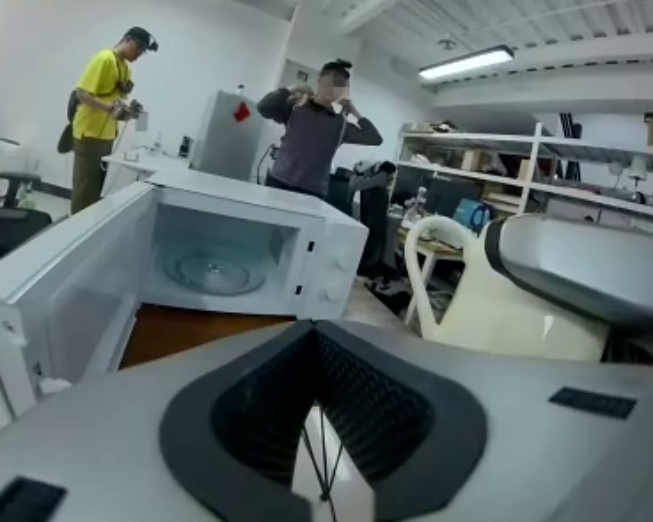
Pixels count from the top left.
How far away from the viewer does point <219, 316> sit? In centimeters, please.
55.2 centimeters.
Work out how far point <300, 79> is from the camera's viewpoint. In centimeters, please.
251.7 centimeters.
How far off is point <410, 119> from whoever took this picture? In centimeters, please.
347.4 centimeters.
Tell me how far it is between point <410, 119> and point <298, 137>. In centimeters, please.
281.7 centimeters.
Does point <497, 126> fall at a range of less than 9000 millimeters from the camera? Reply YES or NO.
YES.
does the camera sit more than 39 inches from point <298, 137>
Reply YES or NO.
YES.
